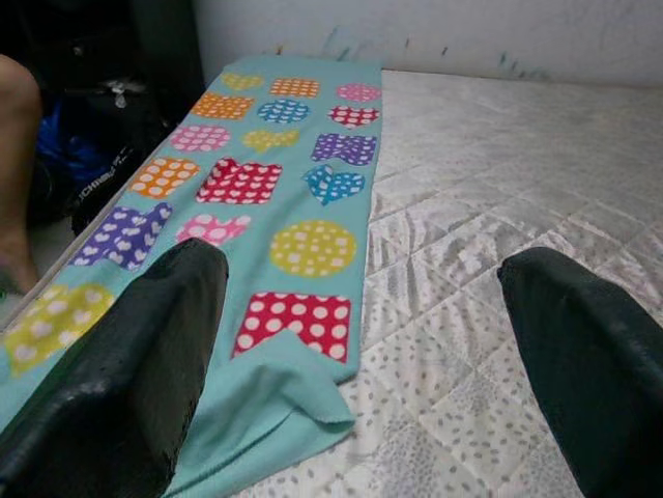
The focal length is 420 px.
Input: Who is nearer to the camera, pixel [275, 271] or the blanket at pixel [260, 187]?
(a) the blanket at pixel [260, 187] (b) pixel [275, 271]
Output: b
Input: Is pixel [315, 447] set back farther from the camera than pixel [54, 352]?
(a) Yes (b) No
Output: b
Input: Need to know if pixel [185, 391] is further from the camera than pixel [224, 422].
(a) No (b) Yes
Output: a
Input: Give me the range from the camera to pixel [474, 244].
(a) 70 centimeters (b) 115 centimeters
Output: a
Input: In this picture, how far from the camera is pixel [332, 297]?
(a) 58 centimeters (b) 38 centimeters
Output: a
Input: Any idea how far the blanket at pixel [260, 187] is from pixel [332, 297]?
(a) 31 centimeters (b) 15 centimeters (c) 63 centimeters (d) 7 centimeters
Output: a
